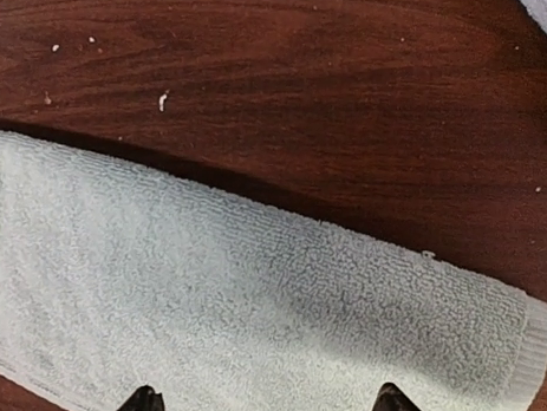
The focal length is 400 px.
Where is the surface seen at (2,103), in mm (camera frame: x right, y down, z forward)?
(-137, -51, 166)

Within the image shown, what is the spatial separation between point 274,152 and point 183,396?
111 mm

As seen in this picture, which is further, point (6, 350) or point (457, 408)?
point (6, 350)

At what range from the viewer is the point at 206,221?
14.9 cm

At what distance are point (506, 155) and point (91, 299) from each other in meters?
0.18

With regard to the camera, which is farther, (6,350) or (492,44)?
(6,350)

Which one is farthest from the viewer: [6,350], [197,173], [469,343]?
[6,350]

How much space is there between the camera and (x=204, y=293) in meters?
0.15

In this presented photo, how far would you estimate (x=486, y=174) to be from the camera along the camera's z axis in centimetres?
13.5

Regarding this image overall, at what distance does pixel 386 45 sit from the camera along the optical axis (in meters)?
0.14

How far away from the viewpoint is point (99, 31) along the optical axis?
6.10 inches

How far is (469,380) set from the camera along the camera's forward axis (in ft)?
0.42

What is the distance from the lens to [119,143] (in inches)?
6.17

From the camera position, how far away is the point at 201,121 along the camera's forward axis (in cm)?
15.1

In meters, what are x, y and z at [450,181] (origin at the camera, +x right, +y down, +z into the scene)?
(0.065, -0.009, 0.138)

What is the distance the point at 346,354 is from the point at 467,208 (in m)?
0.07

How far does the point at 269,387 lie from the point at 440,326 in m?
0.07

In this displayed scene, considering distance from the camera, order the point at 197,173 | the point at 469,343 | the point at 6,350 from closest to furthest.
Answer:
the point at 469,343 < the point at 197,173 < the point at 6,350

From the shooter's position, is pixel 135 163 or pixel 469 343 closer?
pixel 469 343

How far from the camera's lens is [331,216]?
146mm

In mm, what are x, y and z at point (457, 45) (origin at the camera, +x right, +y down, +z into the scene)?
(70, -60, 133)

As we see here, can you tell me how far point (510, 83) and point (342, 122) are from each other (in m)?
0.07

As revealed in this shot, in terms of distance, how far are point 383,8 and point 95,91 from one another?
0.12m
